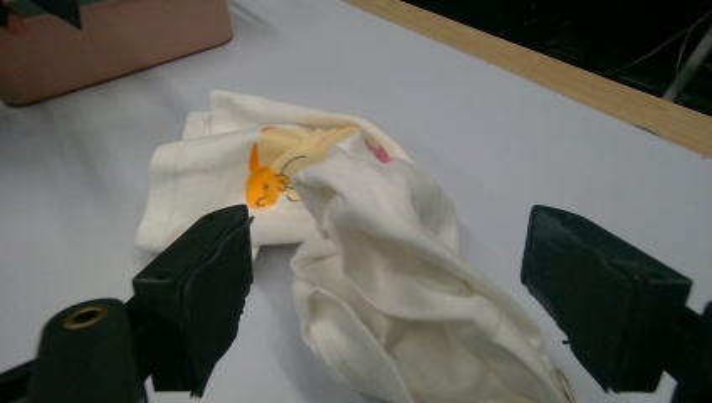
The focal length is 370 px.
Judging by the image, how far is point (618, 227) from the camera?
0.230 meters

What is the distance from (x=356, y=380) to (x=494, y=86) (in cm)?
30.1

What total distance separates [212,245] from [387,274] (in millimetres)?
87

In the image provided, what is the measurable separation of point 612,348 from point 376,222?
80mm

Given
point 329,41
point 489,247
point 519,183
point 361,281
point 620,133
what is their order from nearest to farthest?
point 361,281
point 489,247
point 519,183
point 620,133
point 329,41

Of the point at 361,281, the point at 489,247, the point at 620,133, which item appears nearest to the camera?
the point at 361,281

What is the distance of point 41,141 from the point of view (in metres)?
0.318

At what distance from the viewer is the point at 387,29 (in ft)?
1.465

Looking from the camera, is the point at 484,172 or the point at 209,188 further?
the point at 484,172

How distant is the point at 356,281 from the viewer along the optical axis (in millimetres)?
151

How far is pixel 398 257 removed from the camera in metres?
0.145

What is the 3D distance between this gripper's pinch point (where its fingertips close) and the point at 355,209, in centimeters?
3.0

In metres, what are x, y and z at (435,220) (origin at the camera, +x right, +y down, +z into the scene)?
(0.042, 0.009, 0.191)

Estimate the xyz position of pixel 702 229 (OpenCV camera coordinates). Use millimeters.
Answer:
(218, 16, 227)

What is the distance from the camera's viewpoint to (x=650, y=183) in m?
0.256

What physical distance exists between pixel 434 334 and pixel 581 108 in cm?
27.5

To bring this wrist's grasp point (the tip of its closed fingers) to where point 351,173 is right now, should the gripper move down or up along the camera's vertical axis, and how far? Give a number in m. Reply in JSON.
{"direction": "up", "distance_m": 0.021}

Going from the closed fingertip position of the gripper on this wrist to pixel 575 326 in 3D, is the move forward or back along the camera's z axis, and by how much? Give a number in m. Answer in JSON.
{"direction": "back", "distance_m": 0.034}

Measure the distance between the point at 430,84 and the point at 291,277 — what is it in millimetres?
240

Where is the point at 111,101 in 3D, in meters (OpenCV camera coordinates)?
(-0.240, -0.100, 0.358)

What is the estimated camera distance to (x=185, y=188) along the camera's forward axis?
0.232 meters

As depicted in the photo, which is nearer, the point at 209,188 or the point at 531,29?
the point at 209,188

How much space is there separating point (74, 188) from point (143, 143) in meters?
0.062

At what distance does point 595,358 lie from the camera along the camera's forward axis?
0.240 feet

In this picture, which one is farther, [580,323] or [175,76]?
[175,76]

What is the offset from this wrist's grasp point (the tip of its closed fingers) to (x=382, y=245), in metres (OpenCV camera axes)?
(0.002, 0.009, 0.035)

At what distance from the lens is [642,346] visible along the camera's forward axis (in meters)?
0.066
